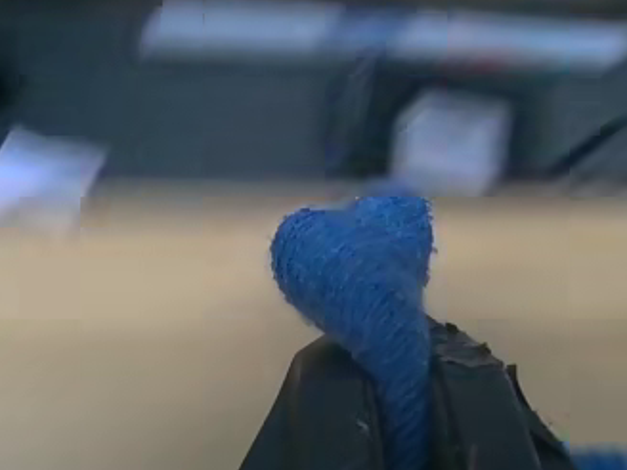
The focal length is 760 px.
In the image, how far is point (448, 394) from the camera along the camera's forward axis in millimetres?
72

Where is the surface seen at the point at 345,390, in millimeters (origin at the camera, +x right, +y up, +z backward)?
(3, -15, -74)

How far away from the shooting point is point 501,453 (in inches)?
2.55

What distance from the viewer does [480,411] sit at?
0.228 ft

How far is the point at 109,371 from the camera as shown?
0.420 feet

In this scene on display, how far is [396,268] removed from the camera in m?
0.082

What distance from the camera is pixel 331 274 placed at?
79mm

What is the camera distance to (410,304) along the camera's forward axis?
0.259 feet

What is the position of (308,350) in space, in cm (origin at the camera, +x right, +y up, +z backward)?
(-0.1, -1.3, -8.2)

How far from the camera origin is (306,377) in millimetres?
77

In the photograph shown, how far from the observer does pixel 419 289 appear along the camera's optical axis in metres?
0.083
